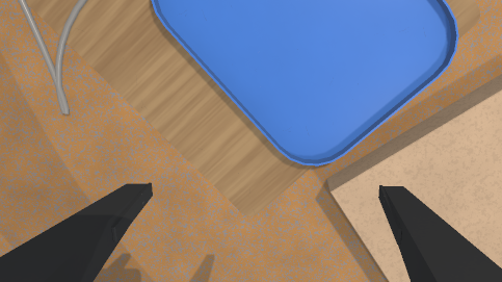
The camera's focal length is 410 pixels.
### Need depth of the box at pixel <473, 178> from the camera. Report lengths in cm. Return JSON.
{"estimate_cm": 40.6}

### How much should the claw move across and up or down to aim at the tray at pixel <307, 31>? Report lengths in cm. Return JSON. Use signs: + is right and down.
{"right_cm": 1.7, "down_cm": -2.8}

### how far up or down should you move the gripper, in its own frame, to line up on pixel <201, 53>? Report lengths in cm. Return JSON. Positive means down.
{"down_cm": -0.7}

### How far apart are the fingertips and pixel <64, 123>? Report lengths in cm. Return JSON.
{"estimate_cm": 37.9}

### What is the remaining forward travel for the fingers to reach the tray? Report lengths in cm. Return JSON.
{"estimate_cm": 30.0}

